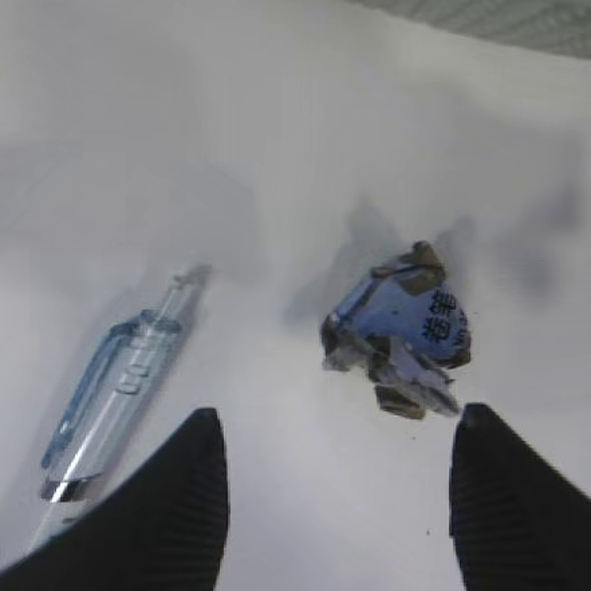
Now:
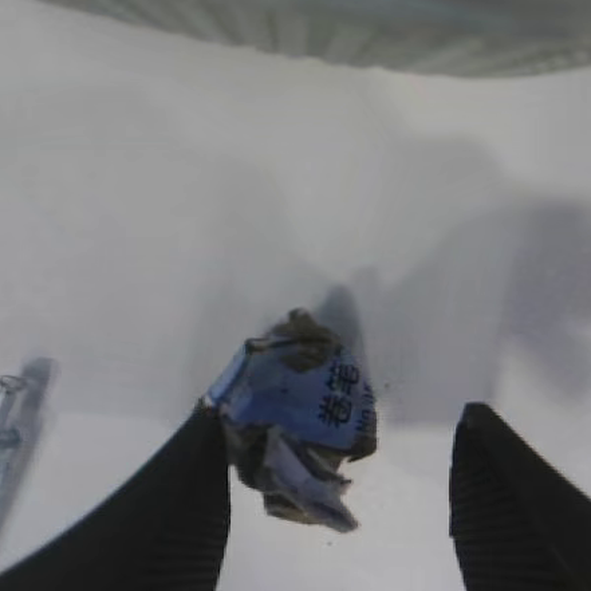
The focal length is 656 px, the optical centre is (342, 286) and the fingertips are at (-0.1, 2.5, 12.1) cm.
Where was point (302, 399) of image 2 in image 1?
[410, 319]
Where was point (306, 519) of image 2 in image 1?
[411, 414]
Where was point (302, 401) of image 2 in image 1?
[410, 321]
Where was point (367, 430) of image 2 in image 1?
[463, 345]
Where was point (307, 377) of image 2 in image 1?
[419, 300]
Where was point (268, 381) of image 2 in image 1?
[385, 303]
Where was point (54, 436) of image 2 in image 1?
[204, 330]
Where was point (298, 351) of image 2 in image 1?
[418, 276]
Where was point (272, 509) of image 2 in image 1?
[384, 405]
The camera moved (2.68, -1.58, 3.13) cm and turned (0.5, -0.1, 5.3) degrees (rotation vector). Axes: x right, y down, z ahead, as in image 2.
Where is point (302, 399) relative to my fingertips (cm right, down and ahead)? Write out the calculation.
Same point in image 1: (410, 319)
Lens distortion: small
Corrected for the turn = (410, 319) rotated by (-0.5, 0.1, -5.3) degrees = (414, 318)
Shift in x = 414 - 302 = 112 px
Pixels from centre = 414 - 342 = 72 px
Depth = (focal length * move right - pixels from centre * move ahead) / shift = (656 * 2.68 - 72 * 3.13) / 112 = (1758.08 - 225.36) / 112 = 1532.72 / 112 = 13.7 cm
Right of the camera = (x - centre x) * depth / focal length = (302 - 342) * 13.7 / 656 = -0.8 cm
Down from the camera = (y - centre y) * depth / focal length = (399 - 286) * 13.7 / 656 = 2.4 cm
From the fingertips = (right, down, depth) - fingertips = (-0.8, 2.4, 13.7) - (-0.1, 2.5, 12.1) = (-0.7, -0.1, 1.6) cm
If I closed now, would that point be between the fingertips? no
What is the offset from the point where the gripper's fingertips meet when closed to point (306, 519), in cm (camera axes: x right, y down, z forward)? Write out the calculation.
Same point in image 1: (411, 414)
Lens distortion: small
Corrected for the turn = (411, 414) rotated by (-0.5, 0.1, -5.3) degrees = (424, 413)
Shift in x = 424 - 306 = 118 px
Pixels from centre = 424 - 342 = 82 px
Depth = (focal length * move right - pixels from centre * move ahead) / shift = (656 * 2.68 - 82 * 3.13) / 118 = (1758.08 - 256.66) / 118 = 1501.42 / 118 = 12.7 cm
Right of the camera = (x - centre x) * depth / focal length = (306 - 342) * 12.7 / 656 = -0.7 cm
Down from the camera = (y - centre y) * depth / focal length = (519 - 286) * 12.7 / 656 = 4.5 cm
From the fingertips = (right, down, depth) - fingertips = (-0.7, 4.5, 12.7) - (-0.1, 2.5, 12.1) = (-0.6, 2.0, 0.6) cm
If I closed now, would that point be between the fingertips? no
